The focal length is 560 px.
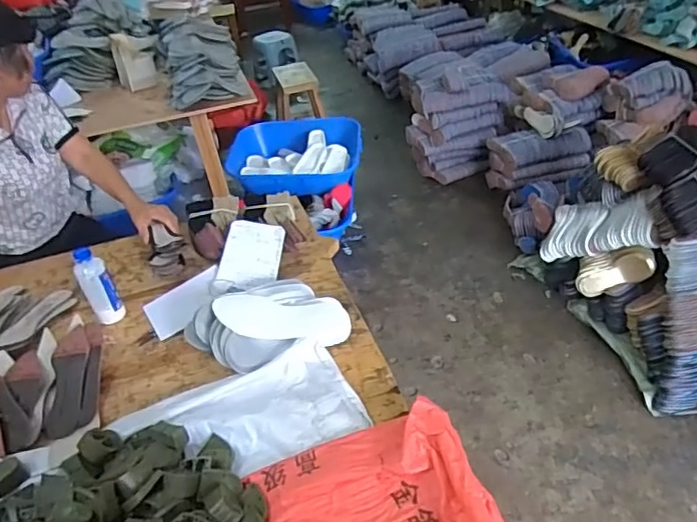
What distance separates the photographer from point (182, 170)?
9.088 feet

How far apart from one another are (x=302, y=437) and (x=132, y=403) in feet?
1.11

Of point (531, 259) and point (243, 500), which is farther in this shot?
point (531, 259)

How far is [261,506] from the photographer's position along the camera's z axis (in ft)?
2.66

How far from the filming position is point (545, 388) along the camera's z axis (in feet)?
5.79

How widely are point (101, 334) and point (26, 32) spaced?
741 mm

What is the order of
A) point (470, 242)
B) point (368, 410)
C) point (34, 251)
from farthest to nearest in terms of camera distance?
point (470, 242) → point (34, 251) → point (368, 410)

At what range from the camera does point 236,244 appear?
124.9 cm

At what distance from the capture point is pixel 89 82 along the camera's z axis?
2318 millimetres

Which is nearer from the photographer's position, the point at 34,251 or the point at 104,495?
the point at 104,495

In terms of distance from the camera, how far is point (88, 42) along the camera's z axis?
2310 mm

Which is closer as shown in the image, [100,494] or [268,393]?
[100,494]

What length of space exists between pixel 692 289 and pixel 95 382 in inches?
65.79

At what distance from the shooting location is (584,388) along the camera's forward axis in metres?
1.74

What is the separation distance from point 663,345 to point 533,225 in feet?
2.43

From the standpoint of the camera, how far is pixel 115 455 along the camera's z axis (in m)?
0.88

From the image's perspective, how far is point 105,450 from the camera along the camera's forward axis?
87.5 centimetres

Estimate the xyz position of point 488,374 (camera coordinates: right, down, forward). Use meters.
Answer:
(0.467, 0.379, 1.844)

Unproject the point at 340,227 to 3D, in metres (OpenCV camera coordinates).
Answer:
(-0.031, -0.147, 2.446)

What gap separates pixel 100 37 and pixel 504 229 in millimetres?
1876

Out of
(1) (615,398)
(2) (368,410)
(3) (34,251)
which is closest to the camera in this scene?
(2) (368,410)

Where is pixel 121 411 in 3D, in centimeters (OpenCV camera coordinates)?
(-40.1, 26.7, 100.2)

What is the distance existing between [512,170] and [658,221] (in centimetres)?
82.2
